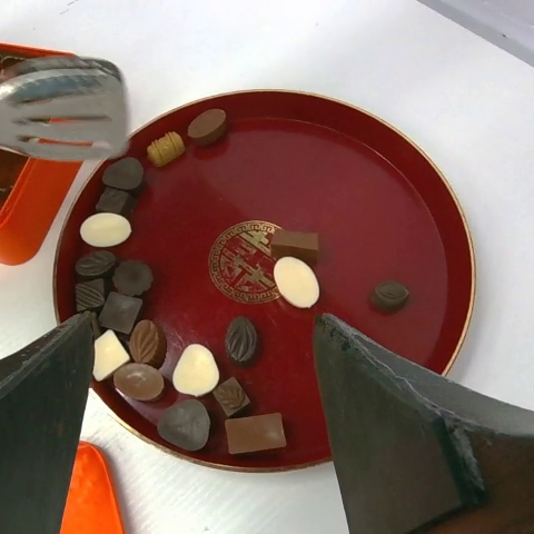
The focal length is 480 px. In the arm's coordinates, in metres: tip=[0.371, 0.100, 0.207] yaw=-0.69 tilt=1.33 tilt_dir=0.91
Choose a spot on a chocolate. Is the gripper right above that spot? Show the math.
Chocolate: at (253, 433)
Going straight down, the gripper lands at: (237, 411)
Gap right in the image: about 0.010 m
Gap up in the image: about -0.014 m
Image right, in the arm's axes = (cos(yaw), sin(yaw)) = (cos(-0.69), sin(-0.69)) = (0.771, -0.637)
Image up, in the arm's axes = (-sin(yaw), cos(yaw)) = (0.637, 0.771)
Move = gap right * image right + gap up * image up = 0.010 * (0.771, -0.637) + (-0.014) * (0.637, 0.771) = (-0.001, -0.017) m
Goal = tip + move = (0.371, 0.100) + (-0.001, -0.017) = (0.370, 0.083) m
Distance to move = sqrt((-0.001)^2 + (-0.017)^2) = 0.017 m
Lined up (within 0.02 m)? 0.017 < 0.02, so yes
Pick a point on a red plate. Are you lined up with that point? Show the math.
Red plate: at (312, 169)
Going straight down, the gripper lands at: (237, 411)
Gap right in the image: about 0.066 m
Gap up in the image: about 0.195 m
Image right, in the arm's axes = (cos(yaw), sin(yaw)) = (cos(-0.69), sin(-0.69)) = (0.771, -0.637)
Image up, in the arm's axes = (-sin(yaw), cos(yaw)) = (0.637, 0.771)
Move = gap right * image right + gap up * image up = 0.066 * (0.771, -0.637) + 0.195 * (0.637, 0.771) = (0.175, 0.108) m
Goal = tip + move = (0.371, 0.100) + (0.175, 0.108) = (0.546, 0.208) m
Distance to move = sqrt(0.175^2 + 0.108^2) = 0.206 m
Lined up (within 0.02 m)? 0.206 >= 0.02, so no
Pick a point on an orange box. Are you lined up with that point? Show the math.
Orange box: at (3, 241)
Going straight down, the gripper lands at: (237, 411)
Gap right in the image: about -0.177 m
Gap up in the image: about 0.128 m
Image right, in the arm's axes = (cos(yaw), sin(yaw)) = (cos(-0.69), sin(-0.69)) = (0.771, -0.637)
Image up, in the arm's axes = (-sin(yaw), cos(yaw)) = (0.637, 0.771)
Move = gap right * image right + gap up * image up = -0.177 * (0.771, -0.637) + 0.128 * (0.637, 0.771) = (-0.055, 0.211) m
Goal = tip + move = (0.371, 0.100) + (-0.055, 0.211) = (0.316, 0.311) m
Distance to move = sqrt((-0.055)^2 + 0.211^2) = 0.218 m
Lined up (within 0.02 m)? 0.218 >= 0.02, so no
